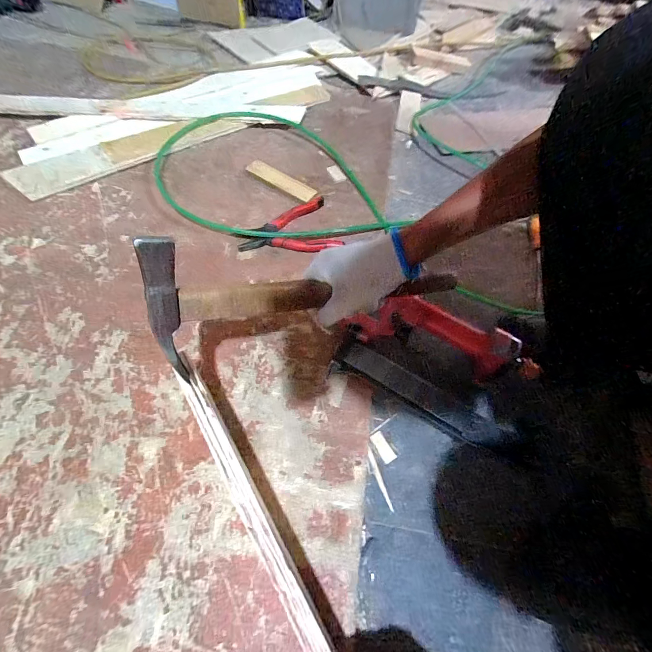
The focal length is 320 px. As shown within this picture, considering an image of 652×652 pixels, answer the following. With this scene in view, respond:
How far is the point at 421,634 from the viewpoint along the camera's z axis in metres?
0.347

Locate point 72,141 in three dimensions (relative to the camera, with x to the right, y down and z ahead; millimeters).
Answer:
(-530, -387, 675)

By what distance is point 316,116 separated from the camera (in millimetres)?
780

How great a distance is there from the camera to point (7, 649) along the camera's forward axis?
30.5cm

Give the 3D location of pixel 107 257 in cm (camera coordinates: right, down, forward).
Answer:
(-36.5, -11.5, 54.0)

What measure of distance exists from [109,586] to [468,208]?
541 millimetres

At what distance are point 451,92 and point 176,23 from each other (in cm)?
91.3

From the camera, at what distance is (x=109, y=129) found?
0.695 meters

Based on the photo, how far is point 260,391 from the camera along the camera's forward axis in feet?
1.455

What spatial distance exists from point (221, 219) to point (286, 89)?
468mm

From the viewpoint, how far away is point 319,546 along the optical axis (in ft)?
1.194

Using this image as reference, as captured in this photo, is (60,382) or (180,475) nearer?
(180,475)

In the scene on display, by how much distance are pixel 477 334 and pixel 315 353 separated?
0.237 meters

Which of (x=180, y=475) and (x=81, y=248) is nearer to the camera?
(x=180, y=475)

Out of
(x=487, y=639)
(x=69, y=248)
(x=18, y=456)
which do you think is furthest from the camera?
(x=69, y=248)

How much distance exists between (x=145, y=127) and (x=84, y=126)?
0.128m

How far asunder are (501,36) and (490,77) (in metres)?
0.292

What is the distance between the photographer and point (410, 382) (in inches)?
17.86

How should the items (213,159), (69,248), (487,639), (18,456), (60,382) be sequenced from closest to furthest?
(487,639)
(18,456)
(60,382)
(69,248)
(213,159)

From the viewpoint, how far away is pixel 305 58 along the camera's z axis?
0.902 m

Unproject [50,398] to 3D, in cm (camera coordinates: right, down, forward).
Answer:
(-36.0, 9.5, 42.1)

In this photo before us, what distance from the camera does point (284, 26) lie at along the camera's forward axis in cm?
100.9

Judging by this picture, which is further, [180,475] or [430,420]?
[430,420]
